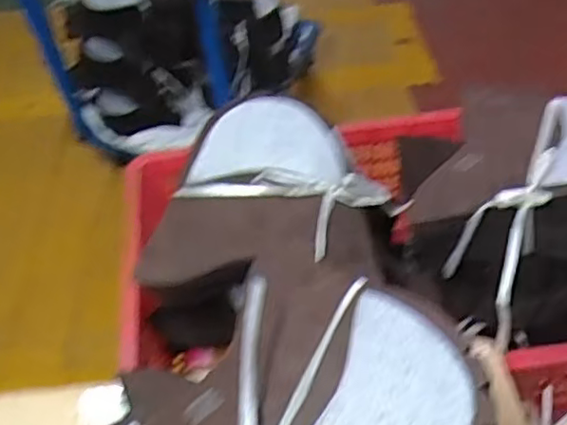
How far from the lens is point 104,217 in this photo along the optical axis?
1.72 m

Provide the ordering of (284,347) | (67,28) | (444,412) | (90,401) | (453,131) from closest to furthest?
1. (444,412)
2. (284,347)
3. (90,401)
4. (453,131)
5. (67,28)

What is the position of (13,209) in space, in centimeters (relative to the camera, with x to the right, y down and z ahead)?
(-72.9, -0.9, 172.5)

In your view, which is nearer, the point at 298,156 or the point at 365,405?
the point at 365,405

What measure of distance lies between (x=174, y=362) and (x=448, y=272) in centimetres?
41.6

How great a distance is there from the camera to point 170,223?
680mm

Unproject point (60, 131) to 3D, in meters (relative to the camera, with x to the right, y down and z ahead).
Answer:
(-0.630, -0.229, 1.805)

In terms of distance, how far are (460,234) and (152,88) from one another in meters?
1.18

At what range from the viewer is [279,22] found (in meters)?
1.76

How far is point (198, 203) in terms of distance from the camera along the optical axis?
67.4 centimetres

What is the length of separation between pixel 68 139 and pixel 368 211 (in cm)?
136.0

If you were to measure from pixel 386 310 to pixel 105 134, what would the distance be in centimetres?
132.7

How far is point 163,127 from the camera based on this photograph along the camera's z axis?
5.331 ft

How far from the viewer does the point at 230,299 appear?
2.531 ft

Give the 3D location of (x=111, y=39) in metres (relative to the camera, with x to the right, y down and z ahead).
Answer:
(-0.421, -0.424, 1.569)

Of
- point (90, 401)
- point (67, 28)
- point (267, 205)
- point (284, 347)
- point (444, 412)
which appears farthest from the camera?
point (67, 28)

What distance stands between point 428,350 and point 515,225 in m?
0.20

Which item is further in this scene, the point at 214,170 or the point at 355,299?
the point at 214,170

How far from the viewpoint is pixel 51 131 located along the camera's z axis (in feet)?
5.95

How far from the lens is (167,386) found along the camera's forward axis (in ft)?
1.86

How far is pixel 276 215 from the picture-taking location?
2.131ft

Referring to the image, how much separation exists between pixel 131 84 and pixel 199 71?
0.625ft
